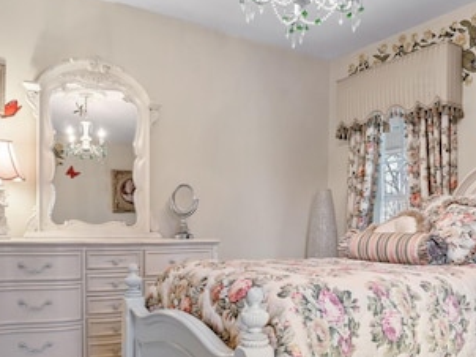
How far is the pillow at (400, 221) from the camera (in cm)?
282.4
